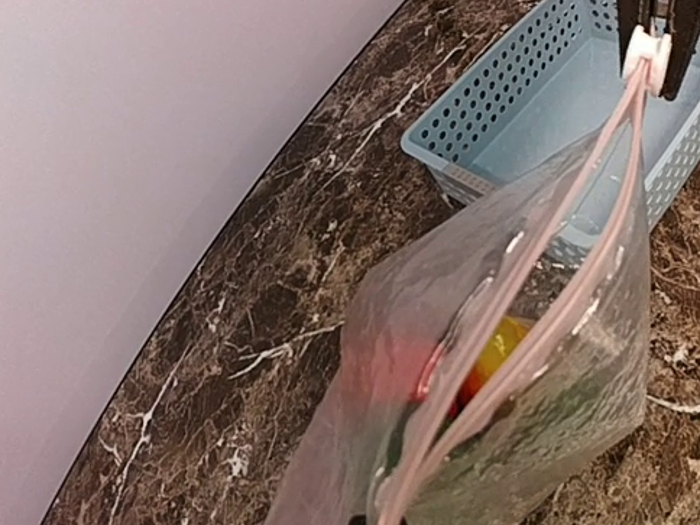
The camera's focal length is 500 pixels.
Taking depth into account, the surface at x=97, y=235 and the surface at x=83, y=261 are 0.036 meters apart.
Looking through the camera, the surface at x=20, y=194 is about 0.472 meters away.
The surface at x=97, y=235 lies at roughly 0.547 meters from the camera.
